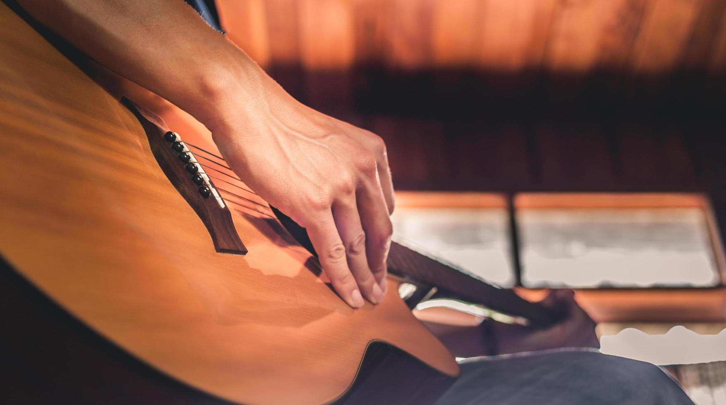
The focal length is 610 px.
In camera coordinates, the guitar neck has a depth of 0.750 m.
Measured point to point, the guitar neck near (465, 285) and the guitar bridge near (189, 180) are 0.419 m apart.
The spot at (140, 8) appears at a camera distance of 0.414 m.
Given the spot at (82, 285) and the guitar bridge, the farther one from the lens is the guitar bridge.
